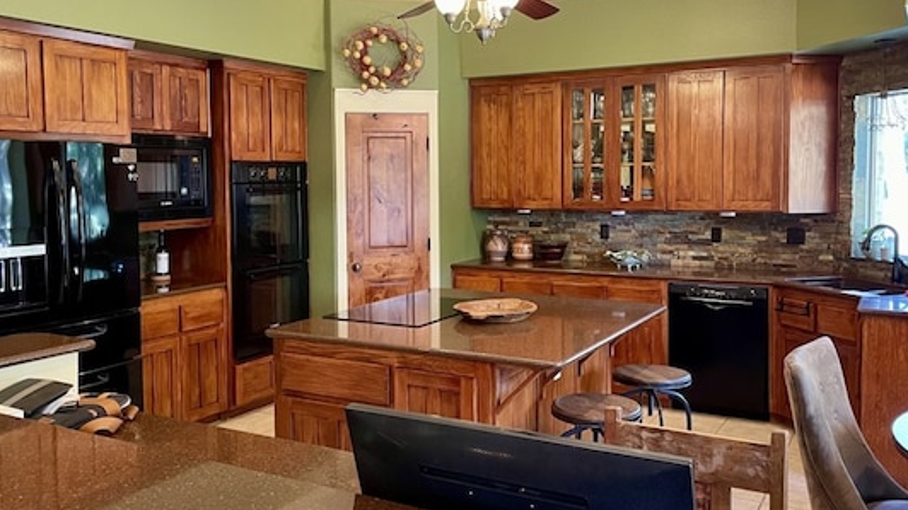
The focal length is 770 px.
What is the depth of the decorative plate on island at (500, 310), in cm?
341.7
